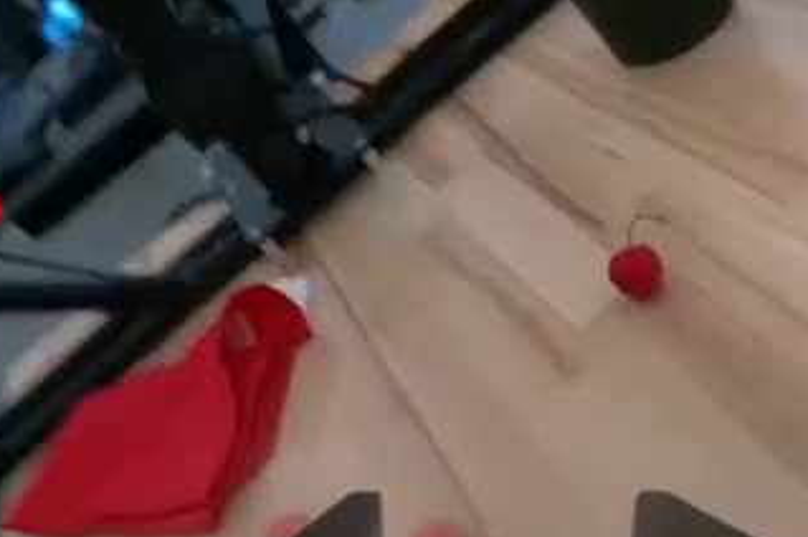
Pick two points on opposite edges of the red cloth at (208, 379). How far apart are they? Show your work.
Physical size ≈ 20.0 cm
Endpoints: (96, 536), (274, 290)
Apparent size = sqrt((274 - 96)^2 + (536 - 290)^2) = 304 px
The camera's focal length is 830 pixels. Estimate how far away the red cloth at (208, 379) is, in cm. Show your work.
Depth = focal length * physical size / apparent size = 830 * 20.0 / 304 = 54.6 cm
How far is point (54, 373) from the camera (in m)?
0.711
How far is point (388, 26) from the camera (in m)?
0.766
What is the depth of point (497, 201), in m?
0.532
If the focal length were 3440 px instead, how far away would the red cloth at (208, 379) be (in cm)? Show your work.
Depth = focal length * physical size / apparent size = 3440 * 20.0 / 304 = 226.3 cm
